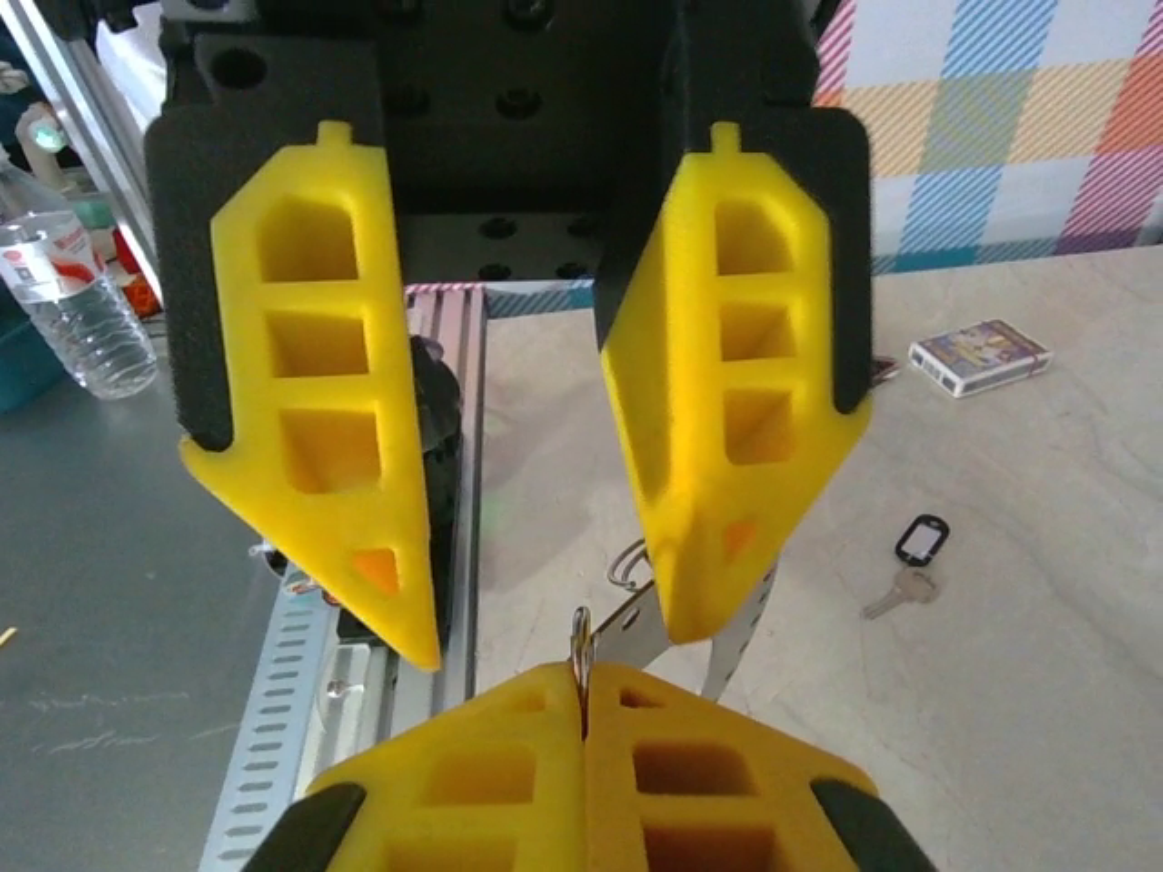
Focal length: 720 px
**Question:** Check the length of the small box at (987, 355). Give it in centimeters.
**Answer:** about 9.4 cm

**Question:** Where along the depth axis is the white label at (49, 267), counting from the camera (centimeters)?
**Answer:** about 56.0 cm

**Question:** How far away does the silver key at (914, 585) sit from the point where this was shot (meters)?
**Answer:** about 0.438 m

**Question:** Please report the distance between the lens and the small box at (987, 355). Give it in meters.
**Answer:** about 0.566 m

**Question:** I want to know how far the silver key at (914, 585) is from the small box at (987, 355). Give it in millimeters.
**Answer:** about 235 mm

